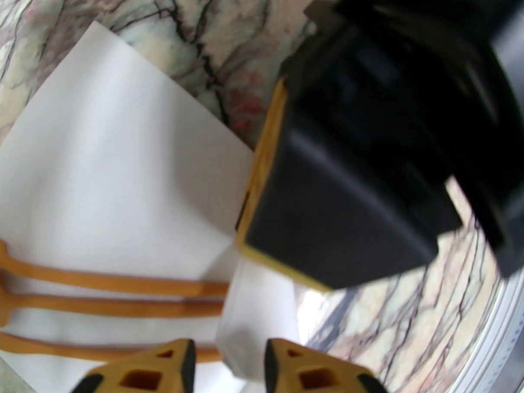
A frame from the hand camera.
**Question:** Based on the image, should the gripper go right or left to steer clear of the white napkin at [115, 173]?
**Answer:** right

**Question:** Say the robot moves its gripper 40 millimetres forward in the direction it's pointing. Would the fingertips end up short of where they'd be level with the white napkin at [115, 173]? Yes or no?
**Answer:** yes

